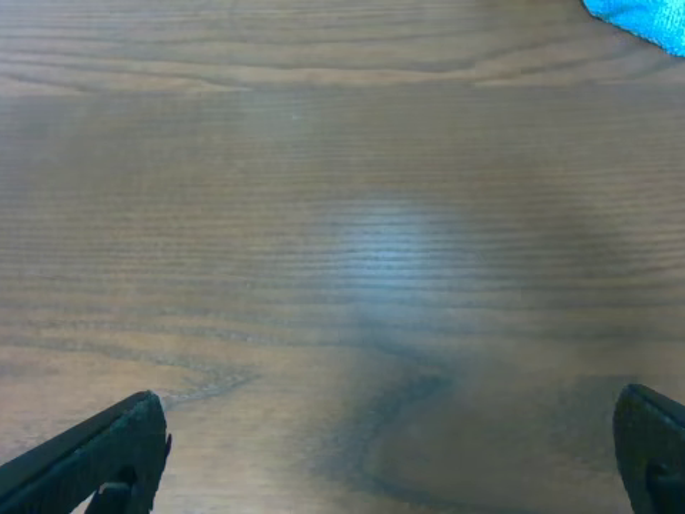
[request] To have my jaws aim straight at the blue cloth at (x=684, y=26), which way in my camera view: up or down?
[reply] Up in the wrist-cam view.
[request] left or right to line up w/ the blue cloth?
[reply] Confirmed: right.
[request] Suppose you drive the end effector forward by 0.1 m. Would you still come up short of the blue cloth? True or false?
[reply] True.
